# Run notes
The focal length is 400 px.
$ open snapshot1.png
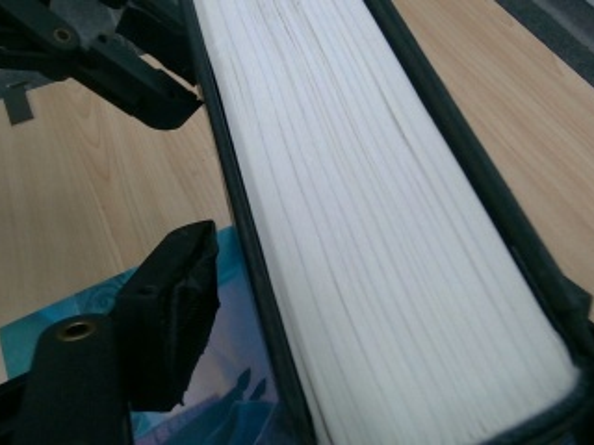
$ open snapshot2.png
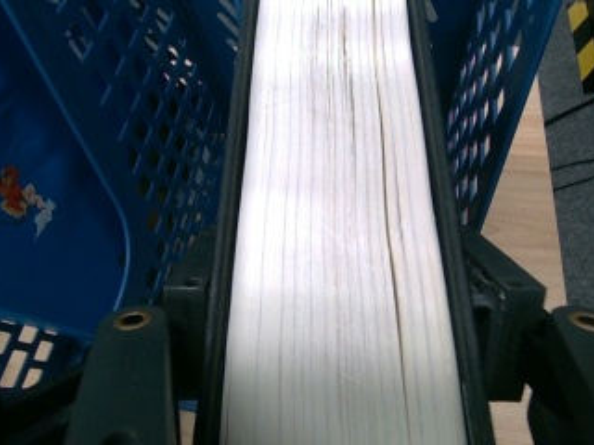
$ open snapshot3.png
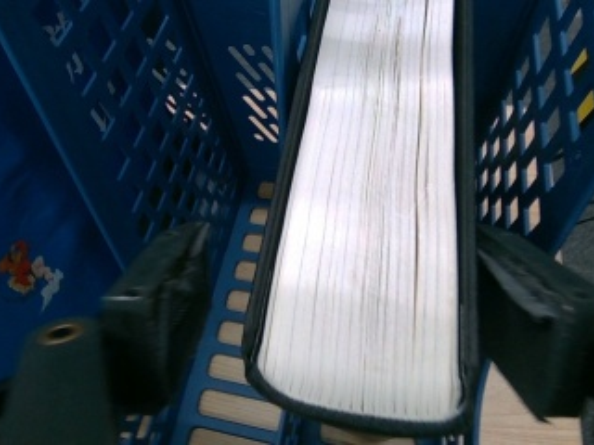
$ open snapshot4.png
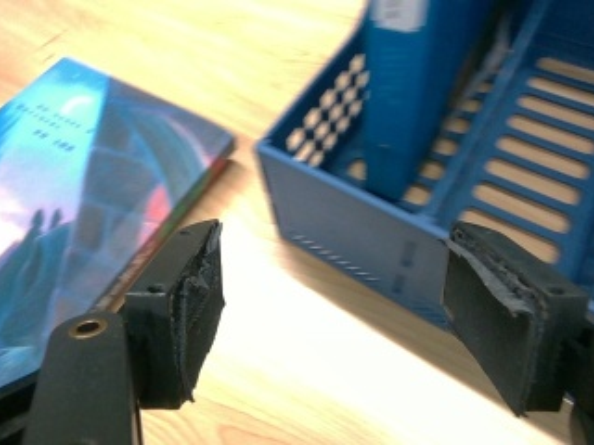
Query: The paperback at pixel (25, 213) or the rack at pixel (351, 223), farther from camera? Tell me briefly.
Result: The farther one is the paperback.
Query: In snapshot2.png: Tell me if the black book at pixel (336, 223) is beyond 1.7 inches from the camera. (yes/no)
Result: yes
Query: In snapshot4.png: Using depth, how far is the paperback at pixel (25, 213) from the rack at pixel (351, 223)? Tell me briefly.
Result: roughly 8.0 inches
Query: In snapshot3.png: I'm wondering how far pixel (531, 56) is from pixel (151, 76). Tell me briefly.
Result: Estimated: 6.4 inches.
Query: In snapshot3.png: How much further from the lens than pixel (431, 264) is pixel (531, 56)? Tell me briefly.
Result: It's 3.2 inches farther away.
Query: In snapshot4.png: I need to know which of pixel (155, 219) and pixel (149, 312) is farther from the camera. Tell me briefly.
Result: Pixel (155, 219) is deeper.
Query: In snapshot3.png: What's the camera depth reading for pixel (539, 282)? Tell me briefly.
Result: Its depth is about 2.9 inches.
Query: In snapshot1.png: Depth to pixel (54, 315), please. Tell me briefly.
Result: 10.0 inches, roughly.
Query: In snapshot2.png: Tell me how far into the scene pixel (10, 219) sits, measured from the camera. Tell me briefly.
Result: 6.8 inches from the camera.
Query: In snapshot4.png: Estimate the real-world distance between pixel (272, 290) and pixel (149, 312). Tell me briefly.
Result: About 7.3 inches, straight-line.
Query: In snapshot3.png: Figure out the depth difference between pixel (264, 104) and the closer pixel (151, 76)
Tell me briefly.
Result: Roughly 3.0 inches farther from the camera.
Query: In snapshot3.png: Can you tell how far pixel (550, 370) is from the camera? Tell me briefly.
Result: Roughly 2.6 inches from the viewpoint.
